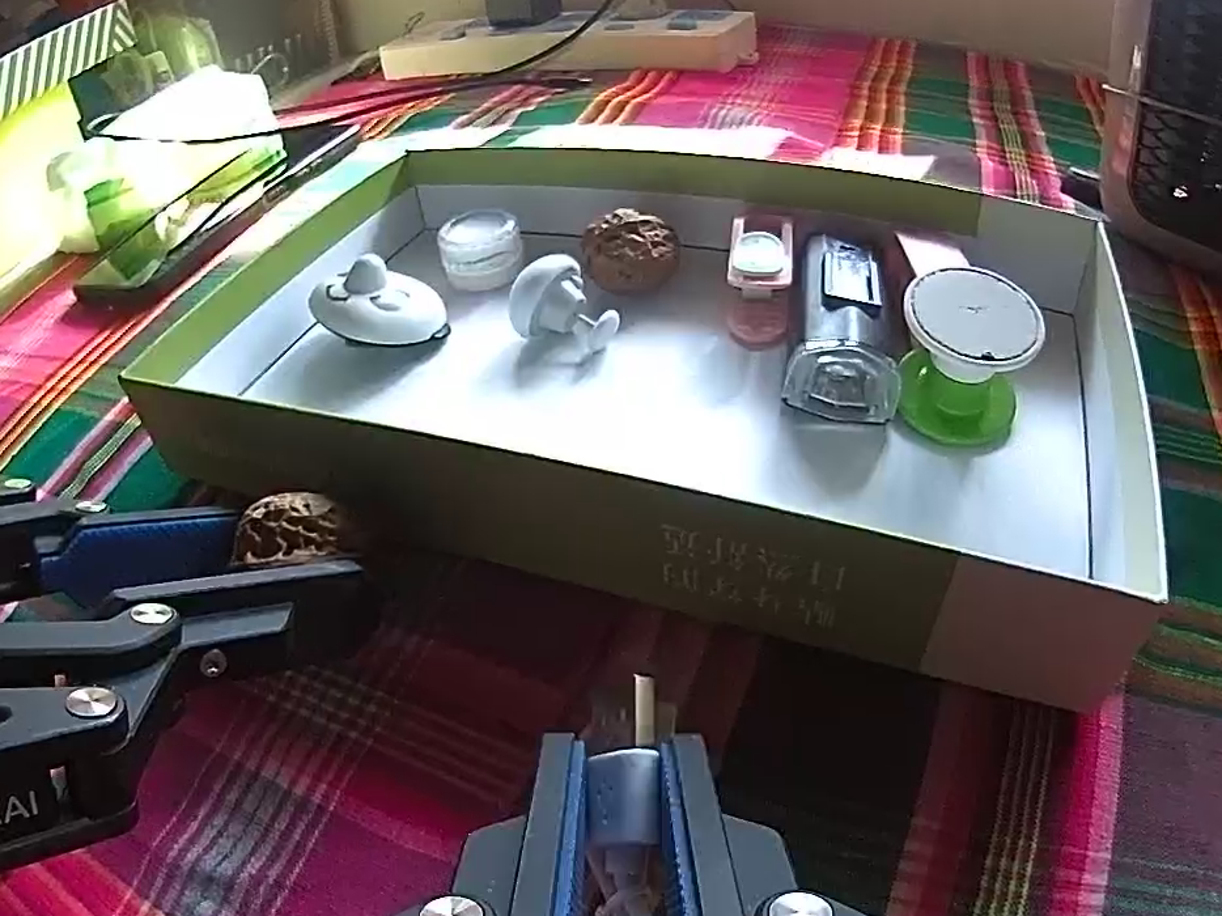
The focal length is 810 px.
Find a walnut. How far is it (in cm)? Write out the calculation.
Location: (628, 254)
Opposite edges: (582, 251), (678, 251)
Apparent size = 678 − 582 = 96 px
Real size ≈ 2.8 cm
Depth = focal length × real size ÷ apparent size = 810 × 2.8 ÷ 96 = 23.6 cm
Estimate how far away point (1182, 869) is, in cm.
11.1
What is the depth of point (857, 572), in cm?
12.7
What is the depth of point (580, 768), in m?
0.109
